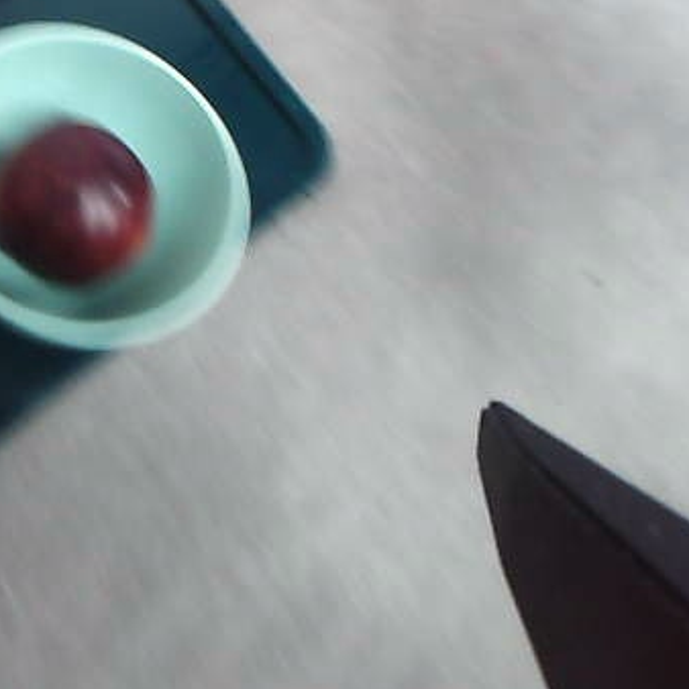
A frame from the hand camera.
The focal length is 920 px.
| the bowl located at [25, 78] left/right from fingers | left 8.0 cm |
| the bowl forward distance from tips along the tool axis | 25.9 cm |
